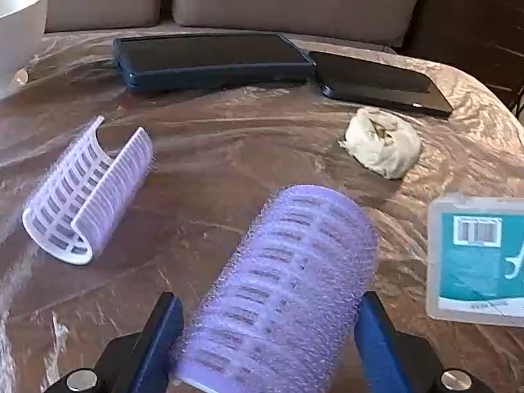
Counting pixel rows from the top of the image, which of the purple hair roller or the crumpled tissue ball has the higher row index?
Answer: the purple hair roller
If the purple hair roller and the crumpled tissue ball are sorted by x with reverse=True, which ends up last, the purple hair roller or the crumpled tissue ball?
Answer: the purple hair roller
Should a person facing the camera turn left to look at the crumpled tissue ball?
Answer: yes
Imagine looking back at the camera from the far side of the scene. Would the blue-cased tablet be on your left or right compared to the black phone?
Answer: right
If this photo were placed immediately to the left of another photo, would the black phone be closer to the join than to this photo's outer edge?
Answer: yes
